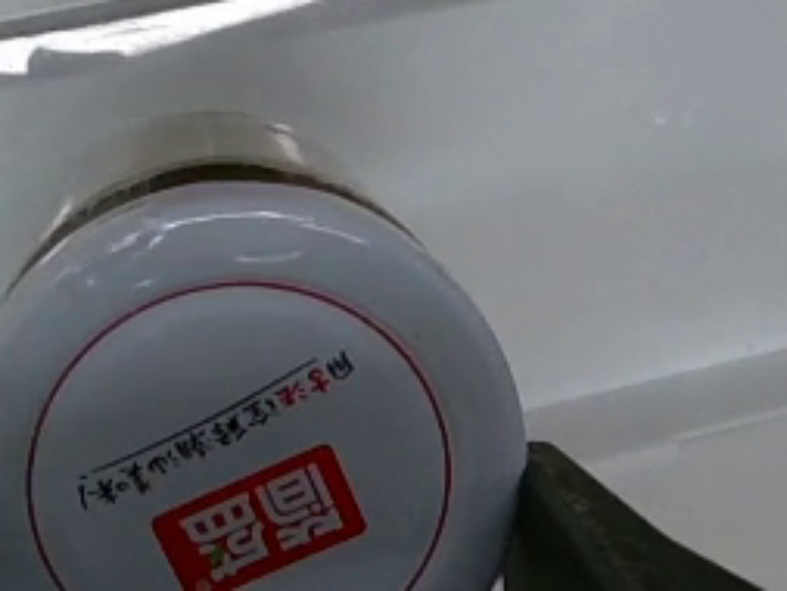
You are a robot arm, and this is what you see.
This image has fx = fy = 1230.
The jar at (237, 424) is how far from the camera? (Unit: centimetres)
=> Somewhere near 12.1cm.
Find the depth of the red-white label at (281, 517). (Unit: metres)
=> Depth: 0.125m.
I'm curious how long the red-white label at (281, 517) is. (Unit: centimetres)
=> It's about 2.0cm long.
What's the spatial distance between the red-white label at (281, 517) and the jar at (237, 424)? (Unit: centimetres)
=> Best guess: 1.1cm.
